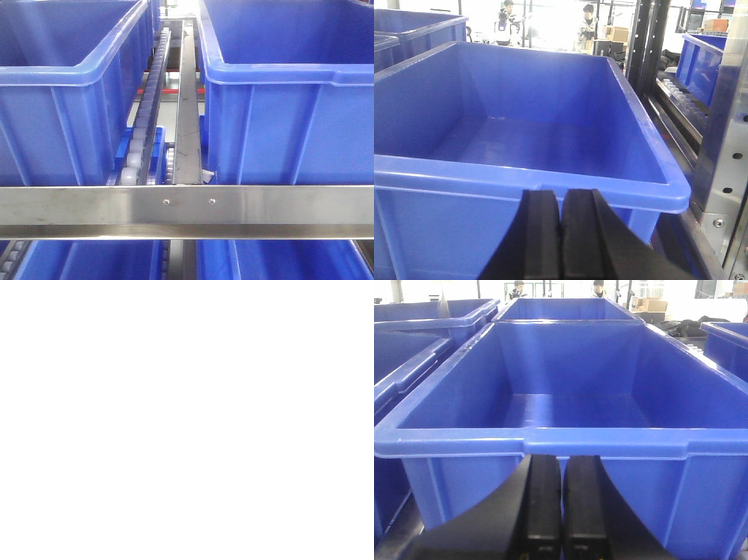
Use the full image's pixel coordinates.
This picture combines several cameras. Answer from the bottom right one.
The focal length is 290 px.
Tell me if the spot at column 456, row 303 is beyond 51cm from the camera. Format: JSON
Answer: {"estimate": true}
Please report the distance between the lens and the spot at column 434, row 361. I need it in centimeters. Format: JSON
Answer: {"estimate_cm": 42.9}
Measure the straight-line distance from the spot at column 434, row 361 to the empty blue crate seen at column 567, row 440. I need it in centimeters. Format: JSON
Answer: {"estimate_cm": 29.4}
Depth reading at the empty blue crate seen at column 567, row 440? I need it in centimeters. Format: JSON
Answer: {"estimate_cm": 22.0}
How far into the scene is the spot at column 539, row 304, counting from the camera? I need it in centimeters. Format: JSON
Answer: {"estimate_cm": 100.4}
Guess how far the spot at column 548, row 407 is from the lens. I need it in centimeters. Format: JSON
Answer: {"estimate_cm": 62.0}
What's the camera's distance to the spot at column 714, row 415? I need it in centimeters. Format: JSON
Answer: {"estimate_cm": 34.8}
